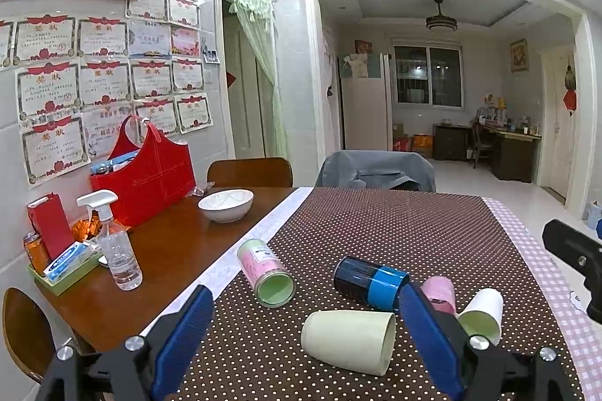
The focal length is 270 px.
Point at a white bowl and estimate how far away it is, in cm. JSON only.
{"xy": [220, 213], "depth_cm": 72.3}
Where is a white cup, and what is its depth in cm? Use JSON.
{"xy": [355, 340], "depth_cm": 27.0}
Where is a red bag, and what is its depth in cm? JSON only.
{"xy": [160, 176], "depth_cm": 88.0}
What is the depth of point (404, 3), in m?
2.977
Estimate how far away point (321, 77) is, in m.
2.328
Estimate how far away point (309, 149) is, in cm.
254.1
